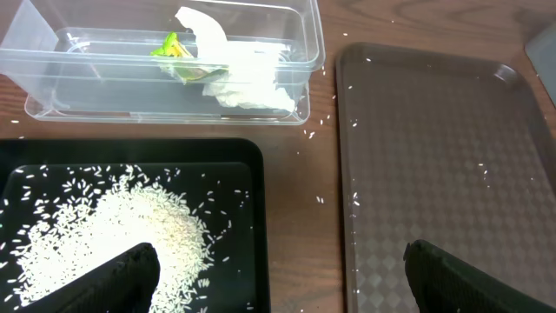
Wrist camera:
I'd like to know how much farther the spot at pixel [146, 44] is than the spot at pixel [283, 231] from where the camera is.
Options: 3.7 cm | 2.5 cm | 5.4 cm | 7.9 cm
7.9 cm

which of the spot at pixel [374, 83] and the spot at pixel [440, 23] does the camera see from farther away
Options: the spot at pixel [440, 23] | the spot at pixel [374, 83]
the spot at pixel [440, 23]

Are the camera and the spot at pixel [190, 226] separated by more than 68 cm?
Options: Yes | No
No

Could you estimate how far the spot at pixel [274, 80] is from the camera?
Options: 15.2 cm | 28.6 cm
28.6 cm

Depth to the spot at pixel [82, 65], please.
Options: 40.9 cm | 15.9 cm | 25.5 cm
25.5 cm

